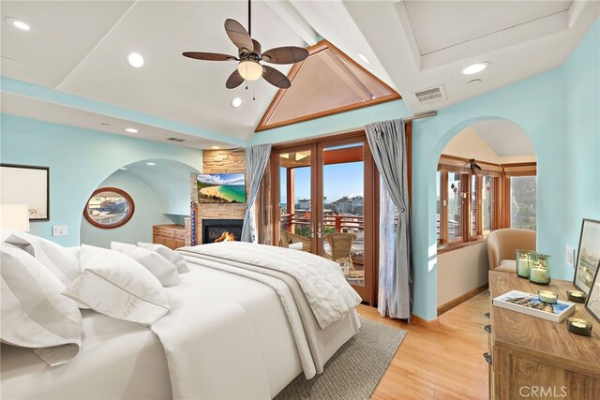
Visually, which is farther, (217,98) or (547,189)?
(217,98)

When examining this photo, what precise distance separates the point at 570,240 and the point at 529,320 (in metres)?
1.17

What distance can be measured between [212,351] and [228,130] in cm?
375

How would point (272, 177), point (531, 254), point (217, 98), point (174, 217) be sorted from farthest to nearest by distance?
point (174, 217)
point (272, 177)
point (217, 98)
point (531, 254)

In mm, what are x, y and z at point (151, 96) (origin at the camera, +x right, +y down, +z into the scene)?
(-1867, -1308, 3227)

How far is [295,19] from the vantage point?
309 centimetres

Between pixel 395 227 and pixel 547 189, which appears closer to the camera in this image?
pixel 547 189

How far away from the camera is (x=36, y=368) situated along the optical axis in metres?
0.91

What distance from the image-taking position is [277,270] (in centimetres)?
202

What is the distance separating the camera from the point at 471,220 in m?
3.95

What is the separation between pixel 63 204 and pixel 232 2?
10.5 ft

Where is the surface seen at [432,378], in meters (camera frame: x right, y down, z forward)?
(1.04, 1.41, 2.02)

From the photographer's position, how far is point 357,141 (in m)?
3.55

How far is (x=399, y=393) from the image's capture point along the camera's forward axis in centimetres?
186

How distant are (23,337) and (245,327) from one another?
873 millimetres

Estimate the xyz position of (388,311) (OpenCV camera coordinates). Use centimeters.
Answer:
(105, 132, 303)

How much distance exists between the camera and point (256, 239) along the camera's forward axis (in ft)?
15.1

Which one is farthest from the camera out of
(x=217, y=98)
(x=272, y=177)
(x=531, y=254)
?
(x=272, y=177)

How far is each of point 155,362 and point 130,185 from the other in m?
6.13

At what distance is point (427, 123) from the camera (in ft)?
9.52

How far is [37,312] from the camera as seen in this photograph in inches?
37.7

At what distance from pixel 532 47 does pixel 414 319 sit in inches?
107
